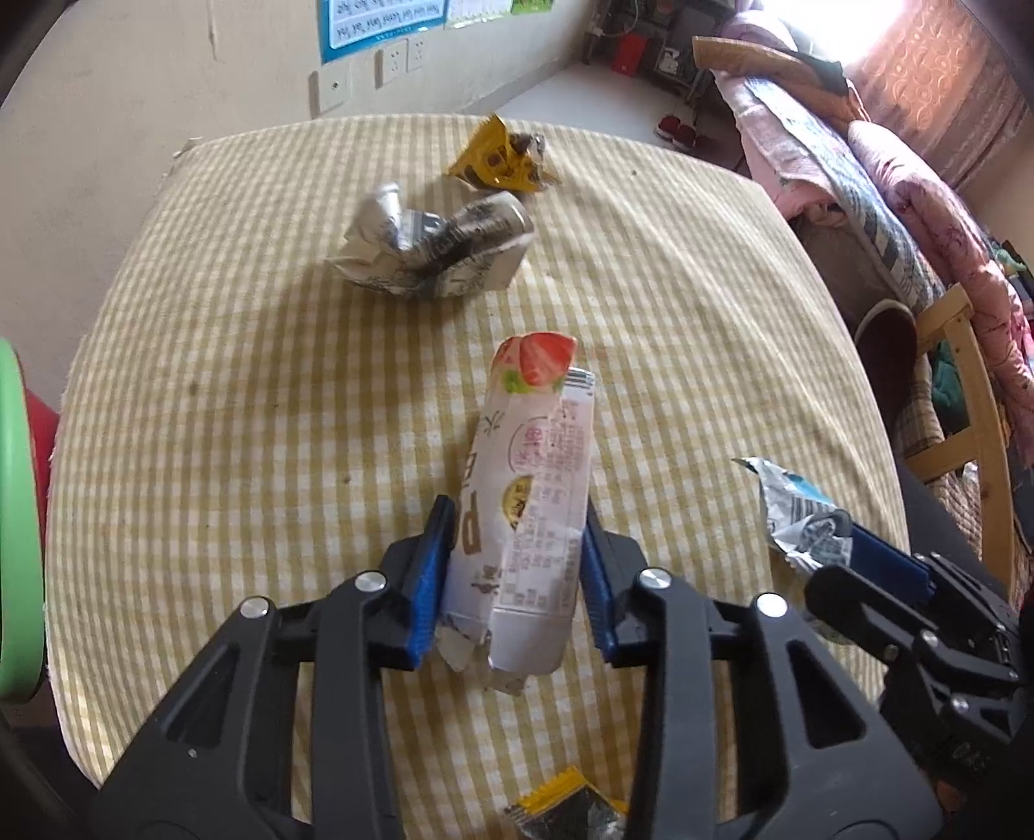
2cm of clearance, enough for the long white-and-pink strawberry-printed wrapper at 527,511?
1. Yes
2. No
2. No

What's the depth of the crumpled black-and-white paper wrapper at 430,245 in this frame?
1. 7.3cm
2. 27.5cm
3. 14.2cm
3. 14.2cm

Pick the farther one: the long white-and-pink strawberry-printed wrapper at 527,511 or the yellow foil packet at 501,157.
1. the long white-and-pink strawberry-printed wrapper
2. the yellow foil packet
2. the yellow foil packet

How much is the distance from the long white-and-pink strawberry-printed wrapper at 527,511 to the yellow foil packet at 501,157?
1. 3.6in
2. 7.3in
2. 7.3in

